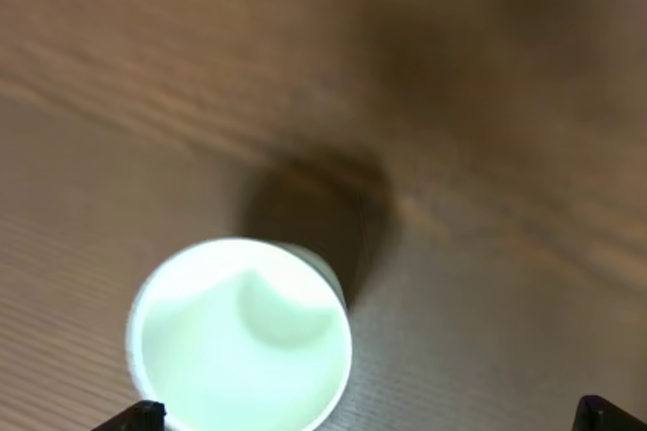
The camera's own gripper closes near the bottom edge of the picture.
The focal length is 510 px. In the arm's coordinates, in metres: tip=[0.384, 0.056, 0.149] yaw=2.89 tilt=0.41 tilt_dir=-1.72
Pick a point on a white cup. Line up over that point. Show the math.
White cup: pixel (239, 334)
Going straight down, the gripper lands at: (370, 298)
Gap right in the picture ~ -0.059 m
Gap up in the picture ~ -0.013 m
Picture right, in the arm's axes = (cos(yaw), sin(yaw)) = (cos(2.89), sin(2.89)) = (-0.969, 0.249)
Picture up, in the arm's axes = (-sin(yaw), cos(yaw)) = (-0.249, -0.969)
Move = gap right * picture right + gap up * picture up = -0.059 * (-0.969, 0.249) + (-0.013) * (-0.249, -0.969) = (0.060, -0.002) m
New position = tip + move = (0.384, 0.056) + (0.060, -0.002) = (0.444, 0.054) m
Length of the move = sqrt(0.060**2 + (-0.002)**2) = 0.060 m
Lined up before the move (within 0.02 m)? 0.060 >= 0.02, so no
